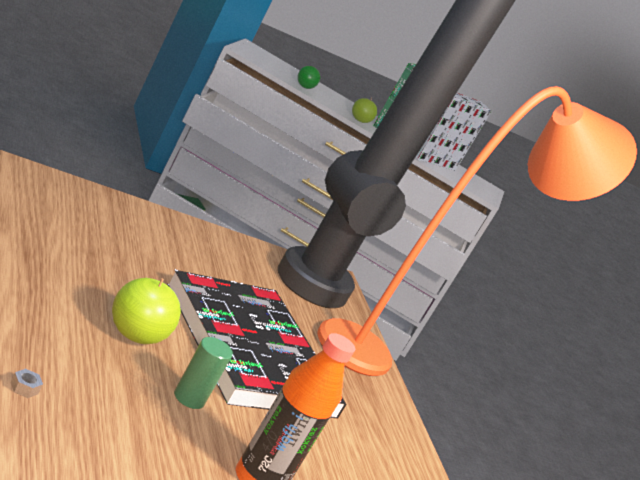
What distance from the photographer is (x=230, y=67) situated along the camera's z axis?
307.8 centimetres

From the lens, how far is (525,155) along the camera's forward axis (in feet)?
20.76

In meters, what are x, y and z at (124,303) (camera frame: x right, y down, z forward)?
(-0.219, 0.071, 1.229)

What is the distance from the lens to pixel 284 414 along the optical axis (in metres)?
1.10

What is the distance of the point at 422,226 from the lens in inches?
126.69

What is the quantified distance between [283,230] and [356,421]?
6.184 ft

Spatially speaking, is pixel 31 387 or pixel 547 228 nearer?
pixel 31 387

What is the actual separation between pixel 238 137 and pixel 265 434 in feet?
6.61

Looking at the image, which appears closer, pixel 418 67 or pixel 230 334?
pixel 230 334

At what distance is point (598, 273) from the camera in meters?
5.01

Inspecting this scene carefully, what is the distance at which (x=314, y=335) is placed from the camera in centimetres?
149.5

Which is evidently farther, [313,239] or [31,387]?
[313,239]

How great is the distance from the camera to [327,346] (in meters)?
1.08

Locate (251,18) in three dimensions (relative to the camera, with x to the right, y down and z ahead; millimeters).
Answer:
(-210, -680, 3367)

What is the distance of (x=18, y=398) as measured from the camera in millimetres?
1075

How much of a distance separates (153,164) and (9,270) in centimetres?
230.3

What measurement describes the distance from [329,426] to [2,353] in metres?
0.40
